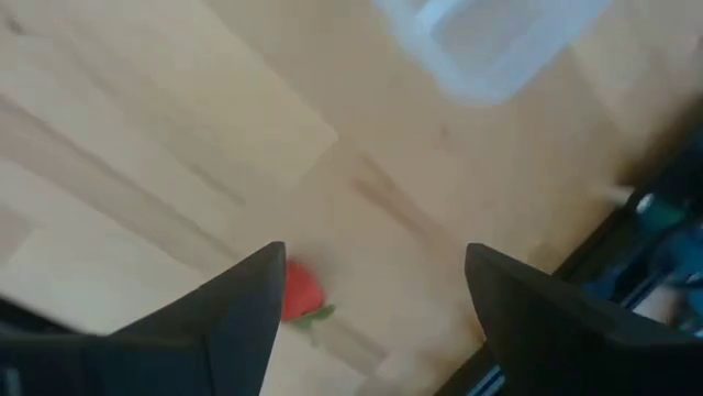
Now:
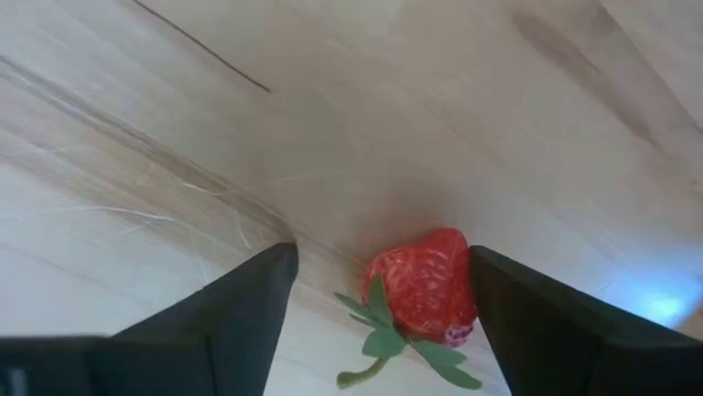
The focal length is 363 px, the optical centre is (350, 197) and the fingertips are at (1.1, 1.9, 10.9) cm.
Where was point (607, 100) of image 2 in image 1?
[401, 219]
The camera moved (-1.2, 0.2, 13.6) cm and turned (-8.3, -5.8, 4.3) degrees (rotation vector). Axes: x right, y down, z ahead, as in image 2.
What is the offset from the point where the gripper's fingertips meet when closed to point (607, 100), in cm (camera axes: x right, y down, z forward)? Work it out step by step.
Same point in image 1: (401, 219)
Lens distortion: small
Corrected for the turn = (401, 219) rotated by (8.3, 5.8, -4.3) degrees = (439, 161)
Parallax in x = 439 - 607 = -168 px
Pixels from centre = 439 - 350 = 89 px
Depth = (focal length · move right - pixels from centre · move ahead) / parallax = (363 · (-1.2) - 89 · 13.6) / (-168) = (-435.6 - 1210.4) / (-168) = -1646 / (-168) = 9.8 cm
Right of the camera ≈ 7.1 cm
Down from the camera ≈ -2.7 cm
Offset = (right, down, depth) - fingertips = (7.1, -2.7, 9.8) - (1.1, 1.9, 10.9) = (6.0, -4.6, -1.1) cm
Would closing now pinch that exact spot? no
